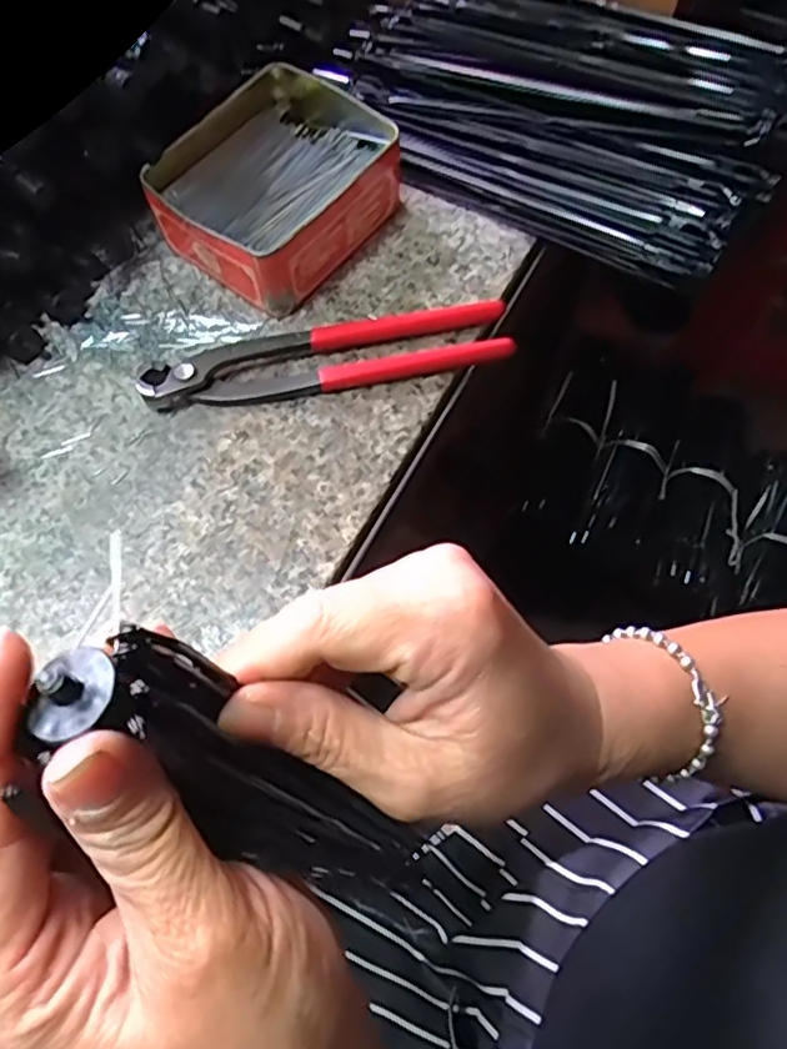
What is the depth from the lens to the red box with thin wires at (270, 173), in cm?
40.0
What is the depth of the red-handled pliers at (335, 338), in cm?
38.3
